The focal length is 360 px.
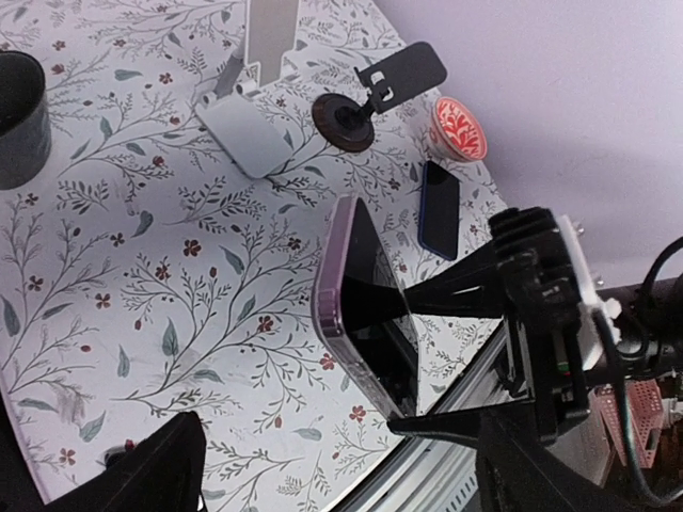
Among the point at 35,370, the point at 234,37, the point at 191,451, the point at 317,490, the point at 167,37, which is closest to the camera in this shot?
the point at 191,451

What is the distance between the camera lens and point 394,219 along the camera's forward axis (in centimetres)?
45.3

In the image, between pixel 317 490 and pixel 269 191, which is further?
pixel 269 191

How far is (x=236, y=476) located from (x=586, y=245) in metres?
0.68

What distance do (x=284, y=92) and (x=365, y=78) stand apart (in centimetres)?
10.3

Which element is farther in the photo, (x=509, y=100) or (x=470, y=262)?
(x=509, y=100)

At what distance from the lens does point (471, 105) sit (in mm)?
646

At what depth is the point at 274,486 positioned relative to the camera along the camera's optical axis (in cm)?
27.6

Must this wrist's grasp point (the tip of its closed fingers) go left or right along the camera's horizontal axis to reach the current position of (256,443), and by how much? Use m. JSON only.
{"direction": "left", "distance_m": 0.071}

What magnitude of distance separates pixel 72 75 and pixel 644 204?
33.29 inches

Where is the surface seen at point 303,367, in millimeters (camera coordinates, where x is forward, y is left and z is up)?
(329, 32, -109)

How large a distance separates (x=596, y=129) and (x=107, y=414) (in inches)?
29.76

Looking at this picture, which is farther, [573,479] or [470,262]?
[470,262]

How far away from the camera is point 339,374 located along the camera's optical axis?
0.35 metres

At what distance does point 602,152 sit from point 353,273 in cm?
60.7

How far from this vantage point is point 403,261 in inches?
17.27

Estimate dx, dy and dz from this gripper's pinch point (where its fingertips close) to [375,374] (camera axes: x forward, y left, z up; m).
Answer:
(0.048, -0.015, 0.001)

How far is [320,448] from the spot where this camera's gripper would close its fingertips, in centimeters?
25.6

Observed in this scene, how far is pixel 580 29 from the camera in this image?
17.05 inches

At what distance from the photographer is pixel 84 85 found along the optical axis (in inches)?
11.32

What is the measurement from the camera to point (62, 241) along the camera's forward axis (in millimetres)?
246

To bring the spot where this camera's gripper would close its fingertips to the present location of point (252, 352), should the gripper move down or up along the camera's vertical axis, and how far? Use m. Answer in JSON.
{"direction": "down", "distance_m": 0.038}

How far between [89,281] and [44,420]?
12.2 cm

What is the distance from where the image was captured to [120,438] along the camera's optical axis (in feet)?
0.74

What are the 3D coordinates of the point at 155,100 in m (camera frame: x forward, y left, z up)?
(0.329, 0.193, 0.158)

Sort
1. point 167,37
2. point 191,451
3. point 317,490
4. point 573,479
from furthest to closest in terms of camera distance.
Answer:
point 167,37 → point 317,490 → point 191,451 → point 573,479

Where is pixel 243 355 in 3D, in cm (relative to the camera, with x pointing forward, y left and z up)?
(30.3, 8.3, -9.2)
